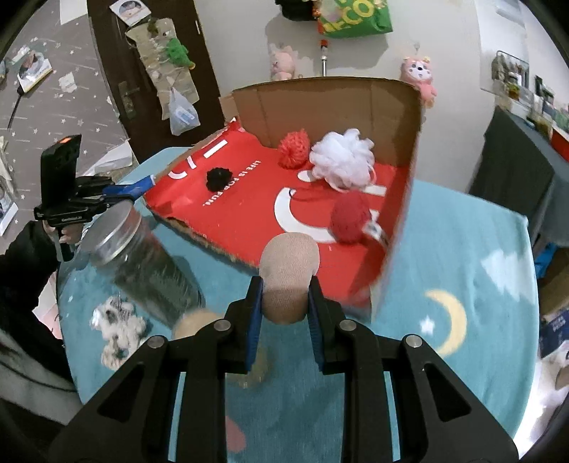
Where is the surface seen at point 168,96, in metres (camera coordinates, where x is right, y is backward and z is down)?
(-0.743, -1.106, -0.854)

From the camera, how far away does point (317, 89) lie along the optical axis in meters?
0.30

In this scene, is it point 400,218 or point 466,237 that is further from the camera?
point 466,237

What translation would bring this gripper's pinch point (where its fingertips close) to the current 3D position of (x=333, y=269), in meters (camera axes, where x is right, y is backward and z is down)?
(0.048, -0.078, 0.004)

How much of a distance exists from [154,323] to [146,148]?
1.35 metres

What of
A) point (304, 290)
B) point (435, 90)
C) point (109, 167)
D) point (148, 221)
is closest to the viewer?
point (304, 290)

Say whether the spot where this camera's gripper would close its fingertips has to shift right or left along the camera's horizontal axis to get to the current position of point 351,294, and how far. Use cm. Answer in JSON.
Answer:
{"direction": "right", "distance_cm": 6.0}

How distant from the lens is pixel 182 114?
3.810ft

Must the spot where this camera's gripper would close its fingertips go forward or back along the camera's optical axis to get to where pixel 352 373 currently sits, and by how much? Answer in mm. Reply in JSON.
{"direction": "back", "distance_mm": 75}

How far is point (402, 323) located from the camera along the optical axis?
0.510 feet

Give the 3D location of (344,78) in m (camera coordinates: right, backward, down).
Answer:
(0.091, -0.260, -0.219)

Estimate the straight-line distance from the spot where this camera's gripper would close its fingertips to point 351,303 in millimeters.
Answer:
48

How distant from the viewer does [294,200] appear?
11.54 inches

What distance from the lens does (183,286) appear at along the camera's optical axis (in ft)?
0.58

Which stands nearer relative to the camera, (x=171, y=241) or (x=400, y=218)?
(x=400, y=218)

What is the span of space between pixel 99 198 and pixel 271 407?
11.85 inches

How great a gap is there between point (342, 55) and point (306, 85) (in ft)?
2.98

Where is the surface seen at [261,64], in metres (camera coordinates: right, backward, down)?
(-0.139, -1.138, -1.058)

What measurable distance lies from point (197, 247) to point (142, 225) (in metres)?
0.14

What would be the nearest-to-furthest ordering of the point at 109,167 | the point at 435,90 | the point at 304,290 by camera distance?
the point at 304,290, the point at 435,90, the point at 109,167

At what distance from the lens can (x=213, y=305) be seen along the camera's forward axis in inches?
8.17

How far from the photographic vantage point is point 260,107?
1.241 feet

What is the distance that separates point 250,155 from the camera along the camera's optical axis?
1.395 ft

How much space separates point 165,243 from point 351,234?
25.5cm

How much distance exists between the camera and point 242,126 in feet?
1.43

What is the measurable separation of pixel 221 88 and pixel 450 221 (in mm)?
1790

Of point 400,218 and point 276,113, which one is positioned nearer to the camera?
point 400,218
